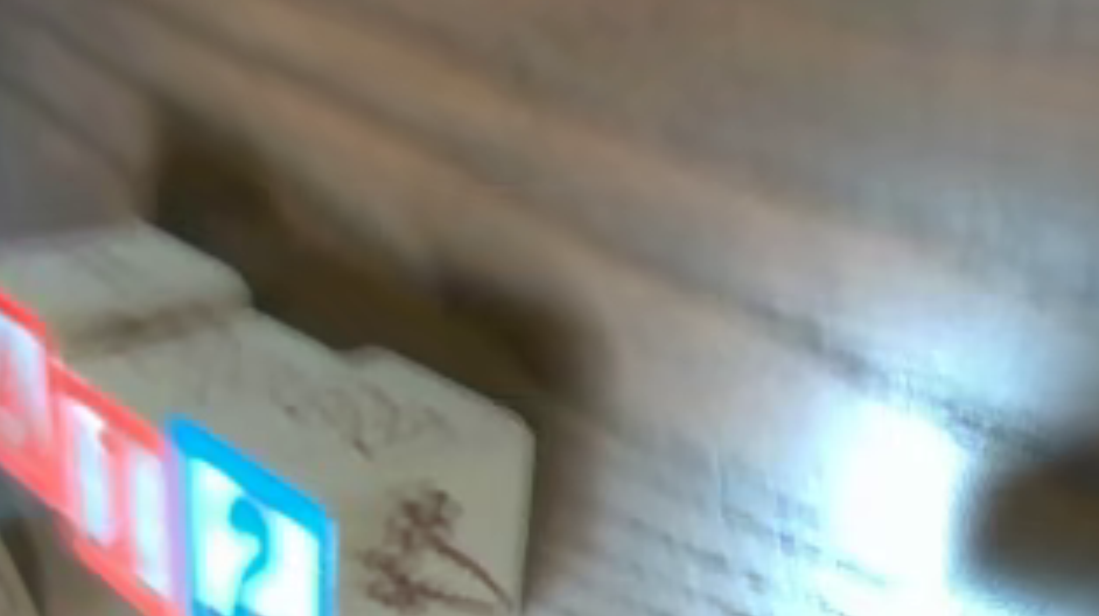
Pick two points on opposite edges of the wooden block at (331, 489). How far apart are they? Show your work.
Real size ≈ 4.2 cm
Endpoints: (179, 557), (506, 412)
Size in the image = √((506 − 179)² + (557 − 412)²) = 358 px
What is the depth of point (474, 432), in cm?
13.6
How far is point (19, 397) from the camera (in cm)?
15.8
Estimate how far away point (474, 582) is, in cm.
13.8
